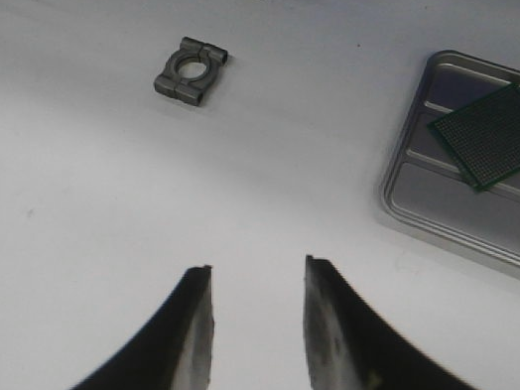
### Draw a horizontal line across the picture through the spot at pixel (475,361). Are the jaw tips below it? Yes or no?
No.

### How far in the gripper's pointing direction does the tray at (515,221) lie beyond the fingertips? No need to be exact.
0.19 meters in the pointing direction.

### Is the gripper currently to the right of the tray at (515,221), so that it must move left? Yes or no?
No

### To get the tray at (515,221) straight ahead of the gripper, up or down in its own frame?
The gripper should go down.

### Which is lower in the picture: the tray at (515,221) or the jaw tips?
The jaw tips are lower in the picture.

